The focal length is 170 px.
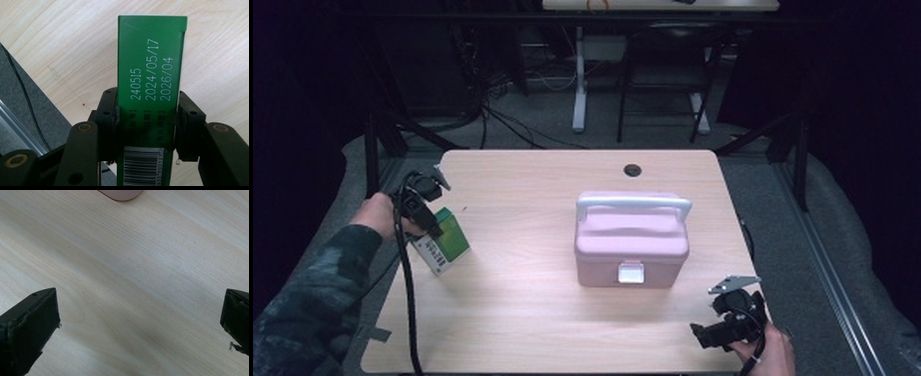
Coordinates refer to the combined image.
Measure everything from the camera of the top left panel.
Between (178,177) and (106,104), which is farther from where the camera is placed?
(178,177)

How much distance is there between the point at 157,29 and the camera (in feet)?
0.25

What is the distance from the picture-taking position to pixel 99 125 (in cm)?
7.7

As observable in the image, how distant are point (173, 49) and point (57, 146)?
1109mm

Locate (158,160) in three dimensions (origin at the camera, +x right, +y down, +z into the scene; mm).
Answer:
(18, 36, 90)

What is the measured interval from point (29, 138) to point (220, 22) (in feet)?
3.74

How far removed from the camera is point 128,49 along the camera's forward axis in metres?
0.08

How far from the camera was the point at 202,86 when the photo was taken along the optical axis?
211 mm

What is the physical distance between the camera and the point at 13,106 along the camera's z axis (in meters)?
0.99

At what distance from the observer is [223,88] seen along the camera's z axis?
210mm

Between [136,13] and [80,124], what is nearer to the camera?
[80,124]

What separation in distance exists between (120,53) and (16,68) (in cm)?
103.4

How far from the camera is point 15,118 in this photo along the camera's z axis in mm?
1014

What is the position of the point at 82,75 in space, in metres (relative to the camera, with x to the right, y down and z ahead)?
(-0.054, -0.023, 0.222)

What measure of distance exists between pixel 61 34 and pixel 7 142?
1.11 metres

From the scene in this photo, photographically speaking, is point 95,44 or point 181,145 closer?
point 181,145

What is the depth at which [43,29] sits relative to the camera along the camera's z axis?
21.3 cm

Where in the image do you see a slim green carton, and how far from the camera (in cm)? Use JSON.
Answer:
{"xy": [151, 70], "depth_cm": 8.0}

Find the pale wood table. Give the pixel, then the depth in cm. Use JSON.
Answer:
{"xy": [243, 58], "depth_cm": 19.9}
